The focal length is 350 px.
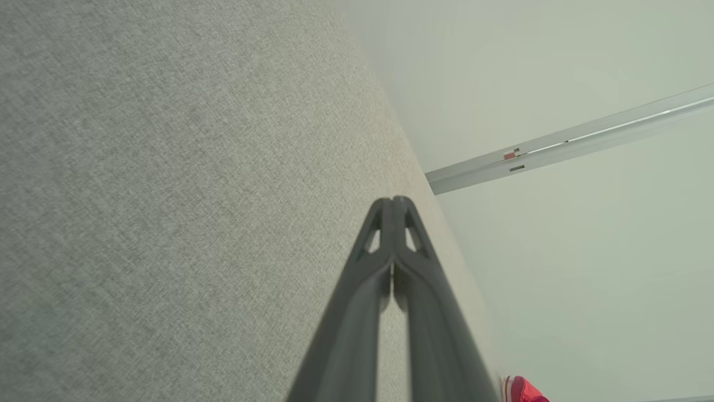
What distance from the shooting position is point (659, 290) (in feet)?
2.755

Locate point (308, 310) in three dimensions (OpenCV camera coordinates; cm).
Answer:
(-3.1, 6.9, 22.5)

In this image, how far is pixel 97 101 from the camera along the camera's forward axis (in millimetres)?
150

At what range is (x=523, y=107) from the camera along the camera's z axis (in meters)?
0.708

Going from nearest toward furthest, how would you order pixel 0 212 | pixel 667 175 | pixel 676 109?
pixel 0 212 → pixel 676 109 → pixel 667 175

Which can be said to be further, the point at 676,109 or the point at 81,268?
the point at 676,109

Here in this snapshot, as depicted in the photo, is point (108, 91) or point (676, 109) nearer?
point (108, 91)

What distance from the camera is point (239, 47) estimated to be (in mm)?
229

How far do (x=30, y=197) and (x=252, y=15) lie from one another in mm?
184

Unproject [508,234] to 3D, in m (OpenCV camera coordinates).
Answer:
(0.401, 0.089, 0.893)

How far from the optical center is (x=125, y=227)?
0.496 ft

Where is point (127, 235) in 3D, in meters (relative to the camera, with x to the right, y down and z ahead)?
(-0.097, 0.014, 0.151)

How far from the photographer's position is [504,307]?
1031mm

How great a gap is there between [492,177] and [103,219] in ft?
2.635

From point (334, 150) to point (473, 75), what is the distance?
532 mm

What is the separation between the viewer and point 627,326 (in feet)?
3.063

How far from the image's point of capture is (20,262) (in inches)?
4.86

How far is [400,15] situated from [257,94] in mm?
557

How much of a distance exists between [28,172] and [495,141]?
0.783 metres

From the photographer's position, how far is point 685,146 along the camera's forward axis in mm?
648

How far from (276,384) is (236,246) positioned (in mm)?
80

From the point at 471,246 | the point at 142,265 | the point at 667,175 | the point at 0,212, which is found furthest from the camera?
the point at 471,246

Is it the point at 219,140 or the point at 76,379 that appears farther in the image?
the point at 219,140
